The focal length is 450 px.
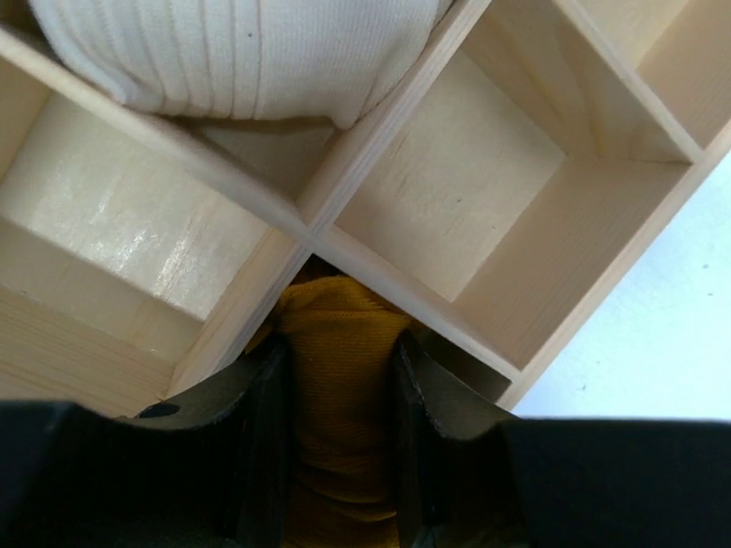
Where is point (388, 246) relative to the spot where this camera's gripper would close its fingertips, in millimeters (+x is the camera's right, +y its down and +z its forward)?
(15, -29, 12)

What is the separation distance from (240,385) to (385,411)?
0.049m

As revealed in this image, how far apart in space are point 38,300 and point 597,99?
0.180m

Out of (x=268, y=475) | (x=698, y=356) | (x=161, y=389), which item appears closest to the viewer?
(x=268, y=475)

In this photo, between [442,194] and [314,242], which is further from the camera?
[442,194]

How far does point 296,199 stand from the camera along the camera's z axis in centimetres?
14.5

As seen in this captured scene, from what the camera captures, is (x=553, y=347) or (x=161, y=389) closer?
(x=553, y=347)

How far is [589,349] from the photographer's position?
0.654ft

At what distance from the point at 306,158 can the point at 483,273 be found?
3.03 inches

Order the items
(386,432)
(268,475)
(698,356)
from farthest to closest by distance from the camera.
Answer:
(698,356)
(386,432)
(268,475)

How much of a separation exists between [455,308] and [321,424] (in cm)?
7.0

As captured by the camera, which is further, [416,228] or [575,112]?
[416,228]

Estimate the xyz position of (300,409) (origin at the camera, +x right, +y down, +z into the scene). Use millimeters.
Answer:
(-17, 36, 122)

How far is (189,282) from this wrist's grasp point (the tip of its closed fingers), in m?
0.056

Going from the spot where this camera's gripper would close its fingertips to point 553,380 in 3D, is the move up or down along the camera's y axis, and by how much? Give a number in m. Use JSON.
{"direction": "down", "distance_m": 0.029}

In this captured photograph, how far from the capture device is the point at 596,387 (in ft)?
0.683

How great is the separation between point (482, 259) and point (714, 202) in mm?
107

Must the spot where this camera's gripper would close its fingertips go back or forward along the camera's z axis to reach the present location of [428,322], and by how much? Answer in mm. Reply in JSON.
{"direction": "back", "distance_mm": 29}

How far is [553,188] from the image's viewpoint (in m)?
0.159

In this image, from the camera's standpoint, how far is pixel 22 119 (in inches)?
4.91

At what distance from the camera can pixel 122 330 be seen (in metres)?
0.152

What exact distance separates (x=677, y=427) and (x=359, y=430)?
0.317 ft

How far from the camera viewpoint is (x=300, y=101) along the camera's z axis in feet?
0.343

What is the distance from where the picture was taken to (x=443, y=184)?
159 millimetres

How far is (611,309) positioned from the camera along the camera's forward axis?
194mm

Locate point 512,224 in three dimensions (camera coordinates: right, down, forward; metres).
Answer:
(0.056, -0.020, 0.169)

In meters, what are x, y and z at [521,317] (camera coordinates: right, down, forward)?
(0.048, 0.013, 0.137)
